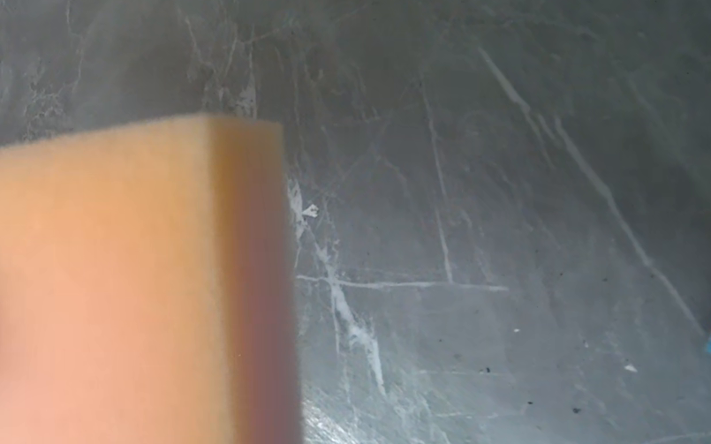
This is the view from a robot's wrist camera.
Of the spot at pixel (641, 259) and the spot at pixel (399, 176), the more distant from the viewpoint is the spot at pixel (399, 176).
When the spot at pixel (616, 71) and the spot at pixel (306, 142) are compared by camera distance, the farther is the spot at pixel (306, 142).
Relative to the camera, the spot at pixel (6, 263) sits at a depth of 7 cm.
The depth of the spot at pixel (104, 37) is 37 cm.
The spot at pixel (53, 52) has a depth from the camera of 40 cm.
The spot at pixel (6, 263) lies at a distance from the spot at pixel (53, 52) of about 38 cm.
